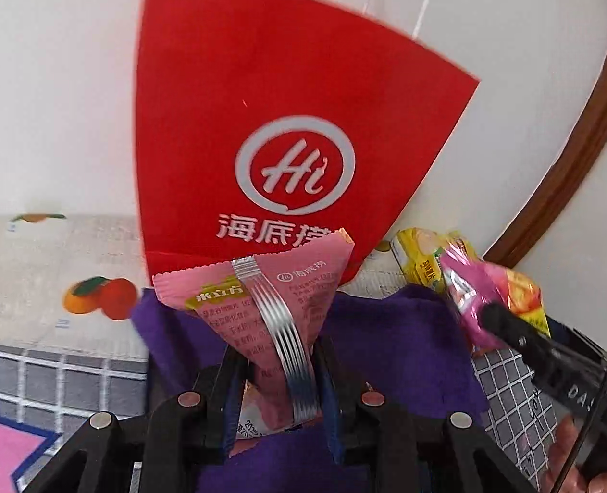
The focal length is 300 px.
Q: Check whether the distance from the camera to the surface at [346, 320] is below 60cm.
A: Yes.
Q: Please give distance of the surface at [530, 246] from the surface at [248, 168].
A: 66.0cm.
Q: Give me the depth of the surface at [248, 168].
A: 19.4cm.
